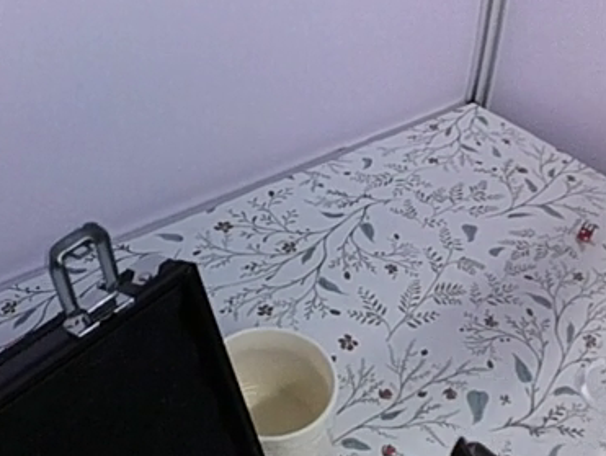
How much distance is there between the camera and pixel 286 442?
1.039 feet

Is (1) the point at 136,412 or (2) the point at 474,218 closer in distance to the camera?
(1) the point at 136,412

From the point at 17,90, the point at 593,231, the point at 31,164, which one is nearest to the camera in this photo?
the point at 17,90

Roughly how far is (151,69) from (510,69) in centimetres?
60.2

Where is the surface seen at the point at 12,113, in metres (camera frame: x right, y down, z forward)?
(-0.254, -0.100, 0.435)

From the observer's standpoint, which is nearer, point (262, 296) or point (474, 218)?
point (262, 296)

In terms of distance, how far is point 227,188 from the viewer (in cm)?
65.1

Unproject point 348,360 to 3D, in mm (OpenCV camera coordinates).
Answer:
(41, 113, 468)

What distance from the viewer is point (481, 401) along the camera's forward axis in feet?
1.44

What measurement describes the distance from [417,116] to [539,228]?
0.28 m

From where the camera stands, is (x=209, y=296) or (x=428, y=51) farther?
(x=428, y=51)

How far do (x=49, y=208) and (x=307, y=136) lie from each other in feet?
1.08

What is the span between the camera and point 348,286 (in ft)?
1.75

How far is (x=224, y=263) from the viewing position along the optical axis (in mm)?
549

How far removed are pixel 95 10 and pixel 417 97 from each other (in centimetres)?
50.8

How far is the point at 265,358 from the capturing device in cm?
38.6

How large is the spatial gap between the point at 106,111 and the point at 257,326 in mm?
245

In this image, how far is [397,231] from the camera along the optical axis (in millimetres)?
604

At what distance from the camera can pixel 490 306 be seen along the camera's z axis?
52.5 centimetres

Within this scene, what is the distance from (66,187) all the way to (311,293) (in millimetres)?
261

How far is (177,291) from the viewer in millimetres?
221

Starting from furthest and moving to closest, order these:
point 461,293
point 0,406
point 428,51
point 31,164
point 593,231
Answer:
point 428,51 > point 593,231 > point 461,293 > point 31,164 > point 0,406

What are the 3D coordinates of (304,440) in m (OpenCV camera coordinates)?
(0.004, 0.130, 0.326)
